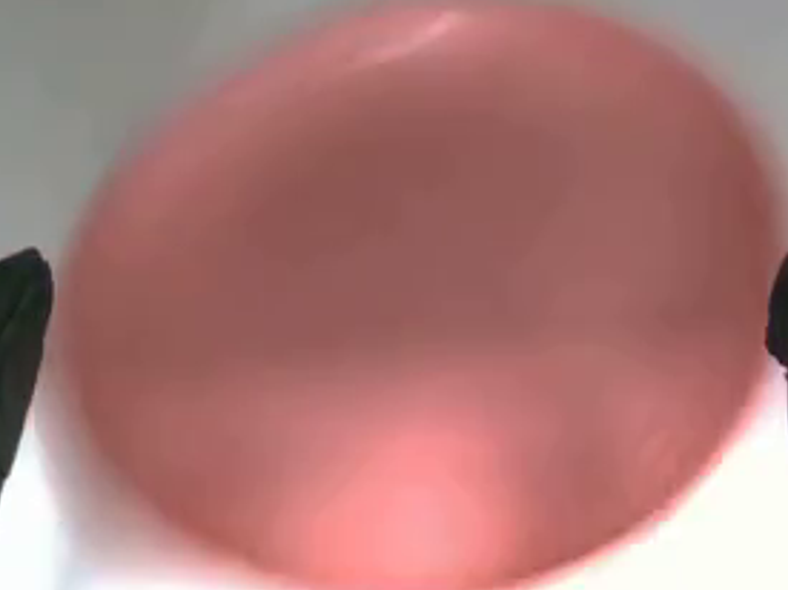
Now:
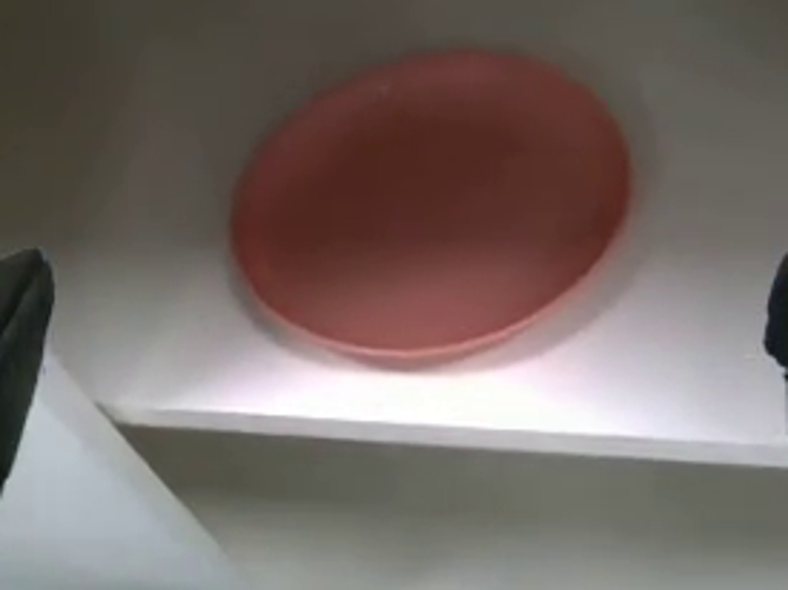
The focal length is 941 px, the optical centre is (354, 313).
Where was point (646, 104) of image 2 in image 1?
out of view
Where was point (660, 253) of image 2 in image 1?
out of view
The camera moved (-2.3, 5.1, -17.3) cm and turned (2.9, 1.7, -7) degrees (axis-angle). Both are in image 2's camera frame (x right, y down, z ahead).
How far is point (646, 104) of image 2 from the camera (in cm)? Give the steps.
Match in image 1: out of view, so can't triangulate
Estimated depth ≈ 37.9 cm
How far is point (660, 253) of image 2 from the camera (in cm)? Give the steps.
Match in image 1: out of view, so can't triangulate
Estimated depth ≈ 34.1 cm
